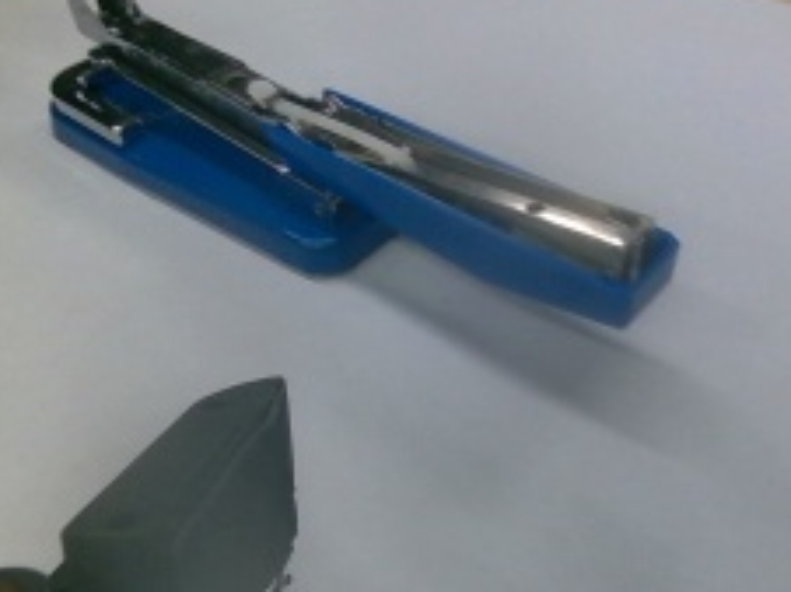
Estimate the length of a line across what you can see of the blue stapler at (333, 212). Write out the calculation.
Actual size ≈ 4.7 cm
Edges: (308, 270), (379, 110)
Size in pixels = √((379 − 308)² + (270 − 110)²) = 175 px
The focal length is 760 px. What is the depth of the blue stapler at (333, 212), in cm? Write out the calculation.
Depth = focal length × actual size ÷ size in pixels = 760 × 4.7 ÷ 175 = 20.4 cm
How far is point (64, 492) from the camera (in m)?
0.164
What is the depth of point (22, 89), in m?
0.272
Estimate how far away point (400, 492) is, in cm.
16.6
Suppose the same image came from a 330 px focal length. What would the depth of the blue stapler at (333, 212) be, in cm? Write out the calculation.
Depth = focal length × actual size ÷ size in pixels = 330 × 4.7 ÷ 175 = 8.9 cm
